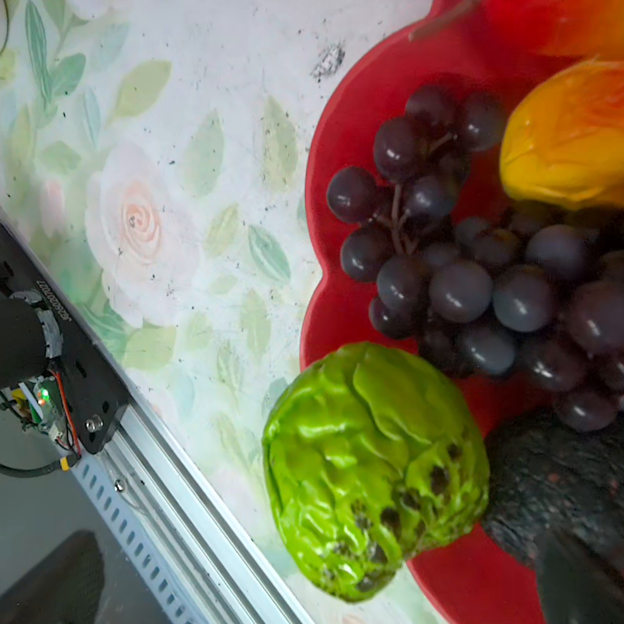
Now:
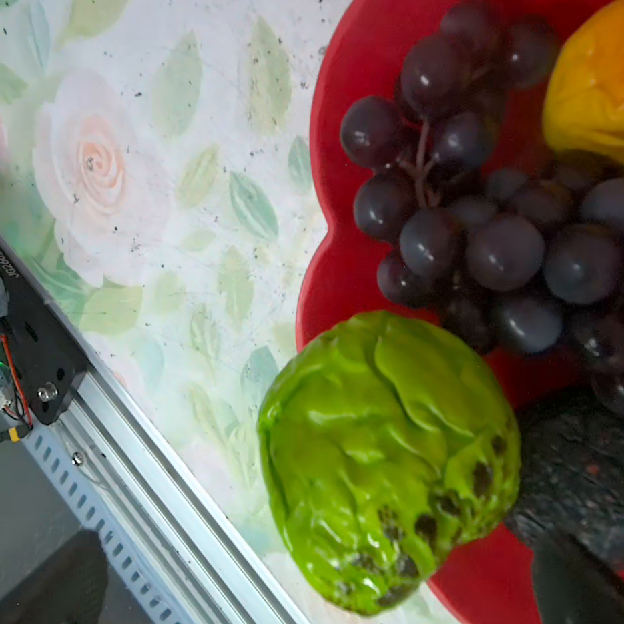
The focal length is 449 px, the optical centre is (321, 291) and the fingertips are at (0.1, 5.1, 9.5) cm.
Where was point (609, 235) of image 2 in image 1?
[543, 273]
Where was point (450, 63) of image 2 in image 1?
[410, 139]
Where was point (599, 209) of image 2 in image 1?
[540, 251]
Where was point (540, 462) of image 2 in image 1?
[510, 472]
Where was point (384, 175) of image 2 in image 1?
[365, 229]
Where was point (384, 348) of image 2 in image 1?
[361, 372]
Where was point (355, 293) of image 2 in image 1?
[349, 327]
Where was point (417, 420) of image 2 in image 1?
[384, 431]
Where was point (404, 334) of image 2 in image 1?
[379, 361]
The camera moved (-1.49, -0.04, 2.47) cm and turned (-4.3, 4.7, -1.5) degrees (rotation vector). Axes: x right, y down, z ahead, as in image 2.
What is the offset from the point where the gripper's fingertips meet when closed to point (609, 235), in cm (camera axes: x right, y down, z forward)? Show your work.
Match in image 1: (543, 273)
Lens distortion: small
With the camera's turn undone = (543, 273) rotated by (4.3, -4.7, 1.5) degrees = (501, 246)
Shift in x = 501 - 609 = -108 px
Pixels from centre = 501 - 321 = 180 px
Depth = (focal length × move right - pixels from centre × move ahead) / shift = (449 × (-1.49) - 180 × 2.47) / (-108) = (-669.01 - 444.6) / (-108) = -1113.61 / (-108) = 10.3 cm
Right of the camera = (x - centre x) × depth / focal length = (609 - 321) × 10.3 / 449 = 6.6 cm
Down from the camera = (y - centre y) × depth / focal length = (235 - 291) × 10.3 / 449 = -1.3 cm
Offset = (right, down, depth) - fingertips = (6.6, -1.3, 10.3) - (0.1, 5.1, 9.5) = (6.5, -6.4, 0.8) cm
Is that point where the fingertips would close? no
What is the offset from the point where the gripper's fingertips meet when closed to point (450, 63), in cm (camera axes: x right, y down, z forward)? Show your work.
Match in image 1: (410, 139)
Lens distortion: small
With the camera's turn undone = (410, 139) rotated by (4.3, -4.7, 1.5) degrees = (379, 105)
Shift in x = 379 - 450 = -71 px
Pixels from centre = 379 - 321 = 58 px
Depth = (focal length × move right - pixels from centre × move ahead) / shift = (449 × (-1.49) - 58 × 2.47) / (-71) = (-669.01 - 143.26) / (-71) = -812.27 / (-71) = 11.4 cm
Right of the camera ≈ 3.3 cm
Down from the camera ≈ -5.4 cm
Offset = (right, down, depth) - fingertips = (3.3, -5.4, 11.4) - (0.1, 5.1, 9.5) = (3.2, -10.5, 1.9) cm
Is that point where the fingertips would close? no
